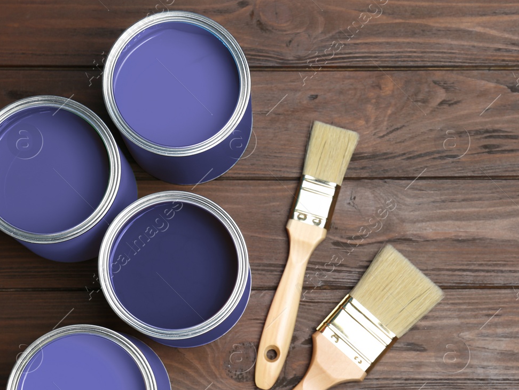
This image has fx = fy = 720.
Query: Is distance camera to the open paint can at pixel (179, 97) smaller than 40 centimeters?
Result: No.
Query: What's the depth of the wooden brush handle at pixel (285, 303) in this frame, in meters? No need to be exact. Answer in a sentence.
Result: Measured from the camera, the wooden brush handle at pixel (285, 303) is 0.57 meters away.
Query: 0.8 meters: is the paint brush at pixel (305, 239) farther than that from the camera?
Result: No.
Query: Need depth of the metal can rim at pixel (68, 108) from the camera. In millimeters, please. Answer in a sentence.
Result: Seen from the camera, the metal can rim at pixel (68, 108) lies at a depth of 517 millimeters.
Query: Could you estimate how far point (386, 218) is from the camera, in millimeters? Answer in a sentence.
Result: The distance from the camera to point (386, 218) is 593 millimeters.
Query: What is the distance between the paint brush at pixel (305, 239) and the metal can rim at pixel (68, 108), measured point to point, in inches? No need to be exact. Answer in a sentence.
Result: From the paint brush at pixel (305, 239) to the metal can rim at pixel (68, 108) it is 8 inches.
